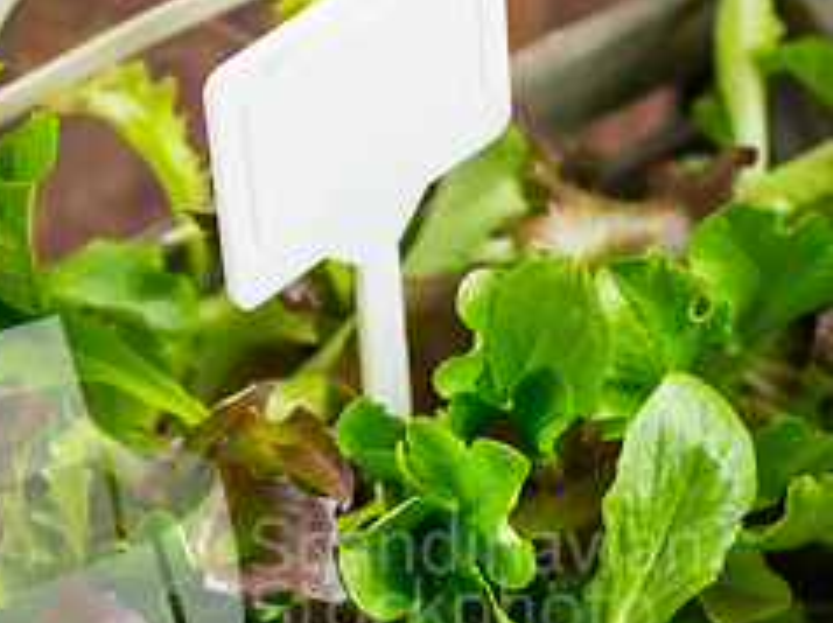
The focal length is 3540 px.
dist the red-tinged lettuce leaf at (628,218) to the blank label tag at (362,113)? Round it. Say it as you would aloud.
Answer:
Eleven centimetres
